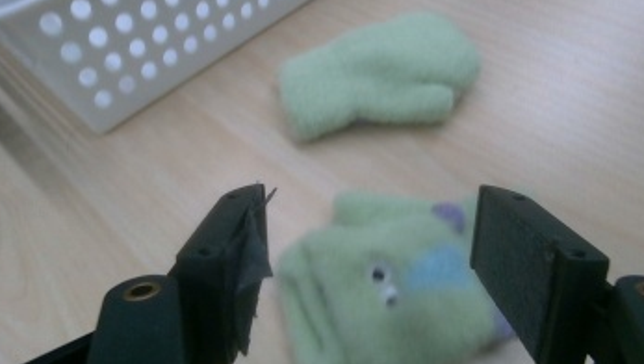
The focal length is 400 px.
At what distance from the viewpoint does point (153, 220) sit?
0.665 feet

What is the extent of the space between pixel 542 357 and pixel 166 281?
6.8cm

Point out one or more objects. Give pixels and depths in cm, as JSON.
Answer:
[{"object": "basket", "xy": [127, 47], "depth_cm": 21.7}, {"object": "plain mitten", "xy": [377, 75], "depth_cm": 22.1}]

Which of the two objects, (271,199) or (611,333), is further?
(271,199)

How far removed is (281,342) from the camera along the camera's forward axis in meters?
0.162

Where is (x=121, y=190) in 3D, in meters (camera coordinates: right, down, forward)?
(-0.106, 0.004, 0.215)

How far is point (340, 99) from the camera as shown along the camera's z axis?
0.716 feet

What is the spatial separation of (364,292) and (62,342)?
0.428 ft

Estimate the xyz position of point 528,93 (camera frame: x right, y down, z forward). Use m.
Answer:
(0.119, -0.051, 0.229)

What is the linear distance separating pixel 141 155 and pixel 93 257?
6.2cm

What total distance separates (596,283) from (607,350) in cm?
1.1

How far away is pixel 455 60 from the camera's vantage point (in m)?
0.220

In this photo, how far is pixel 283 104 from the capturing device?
0.223m

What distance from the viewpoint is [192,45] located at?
0.807ft

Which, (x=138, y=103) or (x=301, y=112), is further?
(x=138, y=103)

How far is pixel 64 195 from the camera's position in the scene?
217 mm

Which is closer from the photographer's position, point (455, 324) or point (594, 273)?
point (594, 273)

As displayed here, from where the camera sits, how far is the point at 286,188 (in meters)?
0.206
